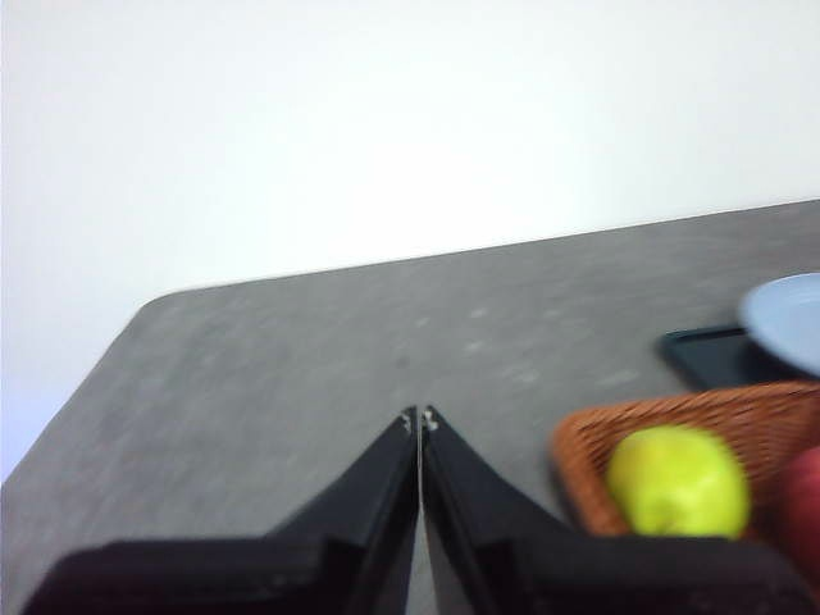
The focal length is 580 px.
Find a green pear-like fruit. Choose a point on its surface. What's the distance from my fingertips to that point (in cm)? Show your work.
Where the fingertips would meet: at (419, 425), depth ≈ 13.3 cm
Green pear-like fruit: at (677, 482), depth ≈ 30.0 cm
Forward = object depth - fingertip depth = 30.0 - 13.3 = 16.7 cm
Right of the fingertips ≈ 13.2 cm
Down from the fingertips ≈ 6.3 cm
Total distance = √(forward² + right² + down²) = √(16.7² + 13.2² + 6.3²) = 22.2 cm
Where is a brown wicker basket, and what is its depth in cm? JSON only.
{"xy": [692, 418], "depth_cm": 38.0}
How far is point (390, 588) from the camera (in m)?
0.095
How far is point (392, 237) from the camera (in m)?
0.799
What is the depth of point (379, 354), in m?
0.600
